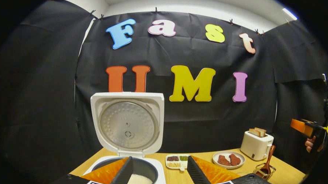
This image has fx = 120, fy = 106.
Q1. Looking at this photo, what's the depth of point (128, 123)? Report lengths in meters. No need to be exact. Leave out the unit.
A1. 0.33

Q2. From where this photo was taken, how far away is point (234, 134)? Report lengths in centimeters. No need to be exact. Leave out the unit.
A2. 78

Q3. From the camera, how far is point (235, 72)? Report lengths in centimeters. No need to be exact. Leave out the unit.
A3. 80

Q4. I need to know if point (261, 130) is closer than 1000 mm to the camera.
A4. Yes

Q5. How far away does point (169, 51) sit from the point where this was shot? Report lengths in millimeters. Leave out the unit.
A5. 792

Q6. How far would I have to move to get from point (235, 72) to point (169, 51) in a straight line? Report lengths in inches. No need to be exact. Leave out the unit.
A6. 21

